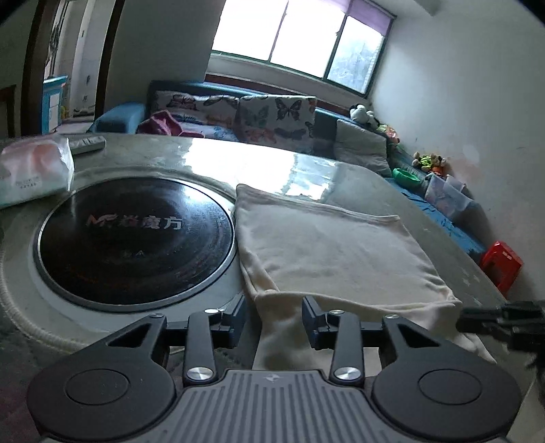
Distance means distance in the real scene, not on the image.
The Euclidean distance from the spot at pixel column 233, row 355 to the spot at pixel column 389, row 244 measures 29cm.
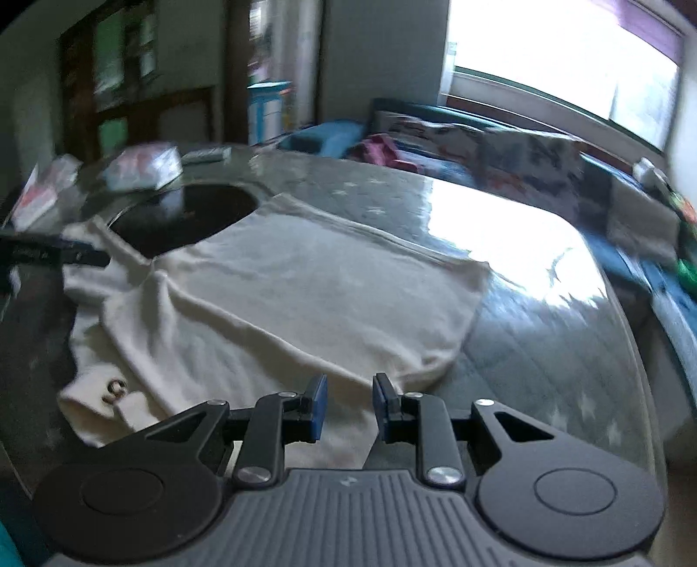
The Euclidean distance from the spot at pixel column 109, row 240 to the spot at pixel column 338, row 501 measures 44cm.
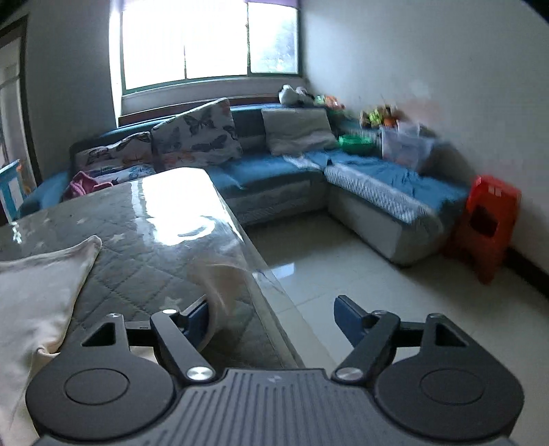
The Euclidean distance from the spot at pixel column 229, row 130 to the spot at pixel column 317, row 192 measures 82cm.
